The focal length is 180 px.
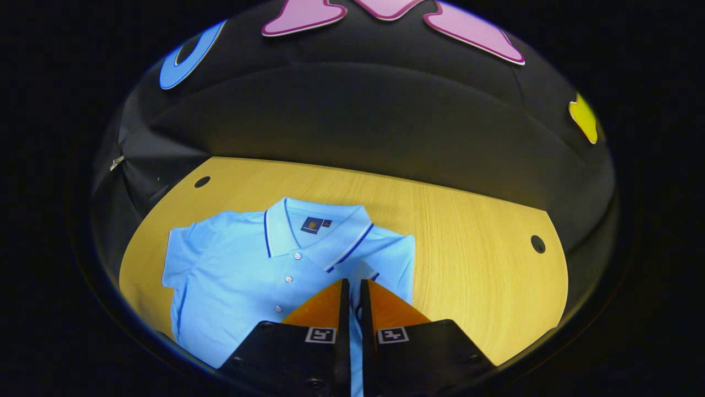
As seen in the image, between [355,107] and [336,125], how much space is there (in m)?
0.055

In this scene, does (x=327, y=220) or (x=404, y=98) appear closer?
(x=404, y=98)

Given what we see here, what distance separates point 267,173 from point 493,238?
1.692ft

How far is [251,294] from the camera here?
173 mm

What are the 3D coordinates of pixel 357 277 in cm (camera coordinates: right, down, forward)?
(0.4, 7.5, 14.6)

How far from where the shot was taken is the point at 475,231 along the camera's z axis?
263 millimetres

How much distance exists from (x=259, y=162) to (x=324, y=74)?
0.339 m

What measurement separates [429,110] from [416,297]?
0.949 feet

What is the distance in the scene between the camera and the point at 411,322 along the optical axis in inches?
2.78

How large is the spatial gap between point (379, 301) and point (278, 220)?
0.226 meters

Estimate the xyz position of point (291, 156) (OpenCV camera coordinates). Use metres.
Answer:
(-0.145, -0.124, 0.386)

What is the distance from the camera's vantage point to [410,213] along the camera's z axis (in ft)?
0.984

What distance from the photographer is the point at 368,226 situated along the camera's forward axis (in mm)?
267

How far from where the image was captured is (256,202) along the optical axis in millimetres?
316

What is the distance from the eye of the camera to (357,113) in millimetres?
244

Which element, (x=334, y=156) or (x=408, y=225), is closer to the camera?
(x=408, y=225)

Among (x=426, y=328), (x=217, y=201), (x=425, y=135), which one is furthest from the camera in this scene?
(x=217, y=201)

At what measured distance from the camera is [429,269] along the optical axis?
0.215 meters

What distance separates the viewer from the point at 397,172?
35.1 centimetres

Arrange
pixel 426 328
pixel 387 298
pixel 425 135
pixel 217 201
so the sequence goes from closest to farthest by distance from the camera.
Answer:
pixel 426 328
pixel 387 298
pixel 425 135
pixel 217 201

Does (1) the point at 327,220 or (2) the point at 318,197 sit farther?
(2) the point at 318,197

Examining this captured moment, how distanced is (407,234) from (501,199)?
0.964 ft

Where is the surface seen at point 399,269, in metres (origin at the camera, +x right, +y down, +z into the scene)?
(0.059, 0.096, 0.207)
